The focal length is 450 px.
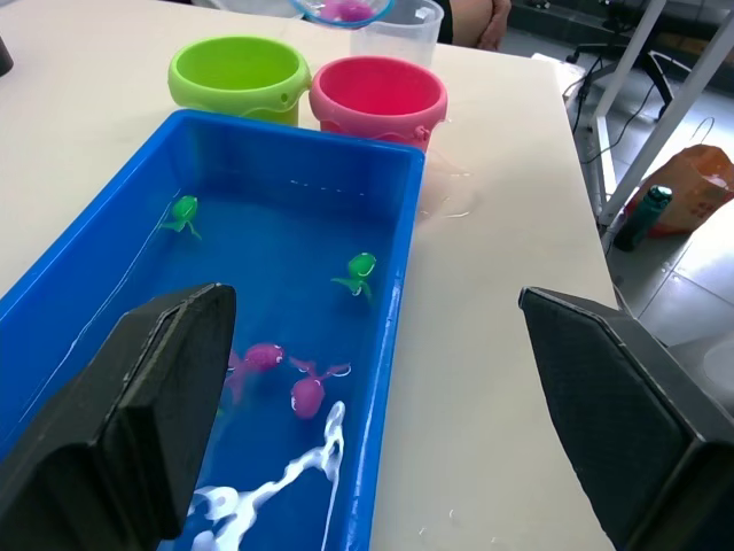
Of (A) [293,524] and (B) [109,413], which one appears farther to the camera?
(A) [293,524]

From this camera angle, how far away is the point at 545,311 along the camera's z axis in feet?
0.292

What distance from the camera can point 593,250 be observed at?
0.394 m

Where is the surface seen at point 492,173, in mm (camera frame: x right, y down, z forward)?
(128, -105, 461)

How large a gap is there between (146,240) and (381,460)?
0.723 ft

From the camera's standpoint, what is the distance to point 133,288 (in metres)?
0.292

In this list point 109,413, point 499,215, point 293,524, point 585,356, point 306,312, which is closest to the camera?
point 109,413

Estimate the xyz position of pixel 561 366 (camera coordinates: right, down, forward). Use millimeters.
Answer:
(35, 16, 82)

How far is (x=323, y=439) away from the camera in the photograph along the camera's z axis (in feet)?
0.789

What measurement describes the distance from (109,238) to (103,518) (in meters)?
0.265

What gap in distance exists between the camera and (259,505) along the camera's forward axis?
8.49 inches

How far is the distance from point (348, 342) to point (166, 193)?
0.594ft

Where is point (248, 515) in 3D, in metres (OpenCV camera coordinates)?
(-0.056, 0.113, 0.212)

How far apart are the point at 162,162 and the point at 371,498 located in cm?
27.4

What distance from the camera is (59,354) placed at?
9.71 inches

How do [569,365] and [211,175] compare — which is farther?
[211,175]

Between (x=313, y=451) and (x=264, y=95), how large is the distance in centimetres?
27.2

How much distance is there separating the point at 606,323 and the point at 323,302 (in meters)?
0.241

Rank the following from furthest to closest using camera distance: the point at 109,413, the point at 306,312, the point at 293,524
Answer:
the point at 306,312
the point at 293,524
the point at 109,413

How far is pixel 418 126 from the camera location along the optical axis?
1.176ft

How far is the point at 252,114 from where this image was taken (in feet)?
1.183

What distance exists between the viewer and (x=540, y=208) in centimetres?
42.9

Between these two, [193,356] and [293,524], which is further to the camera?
[293,524]
